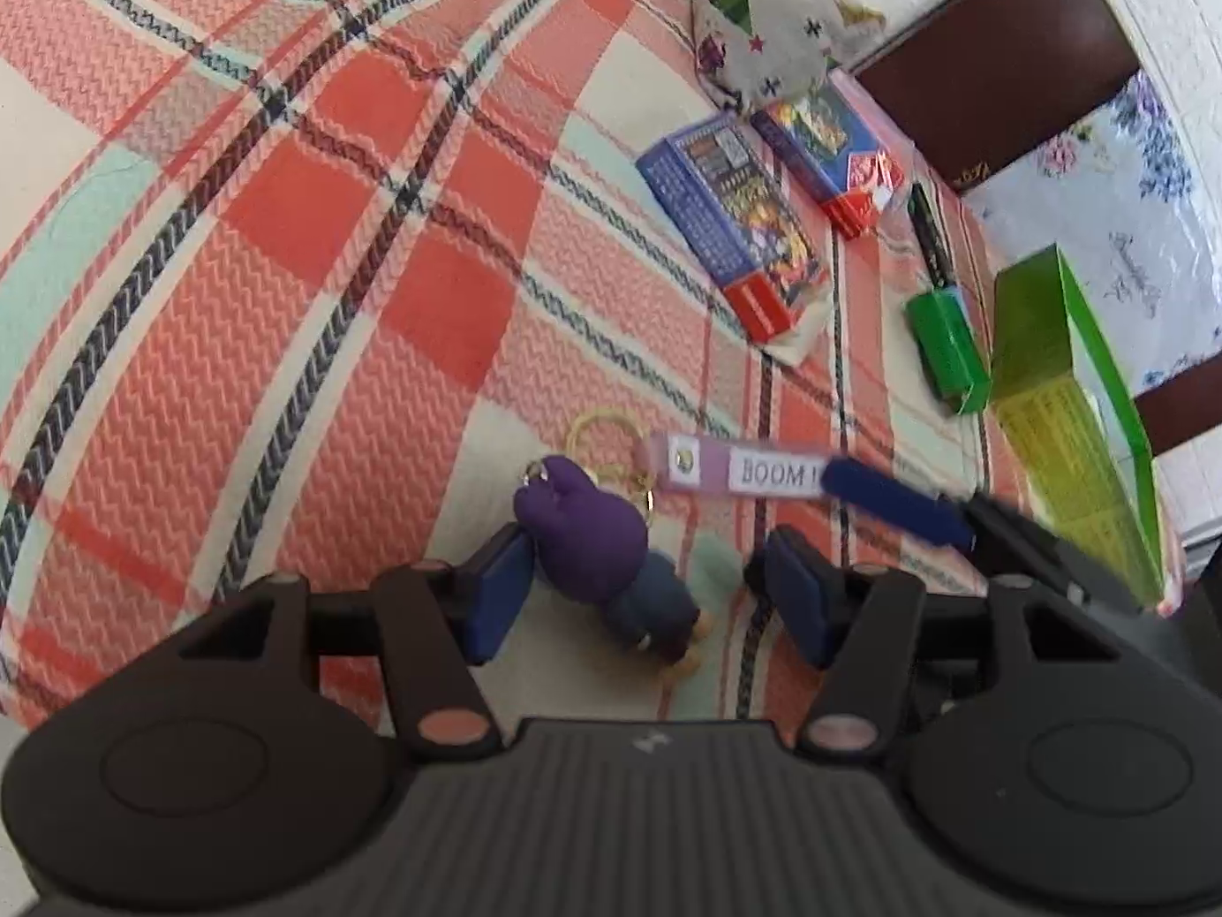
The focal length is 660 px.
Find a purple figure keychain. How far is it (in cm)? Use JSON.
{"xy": [598, 557], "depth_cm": 13.0}
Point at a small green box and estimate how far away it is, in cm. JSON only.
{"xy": [1063, 406], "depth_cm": 37.4}
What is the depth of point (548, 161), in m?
0.211
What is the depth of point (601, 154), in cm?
23.2
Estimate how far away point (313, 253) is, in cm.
14.4
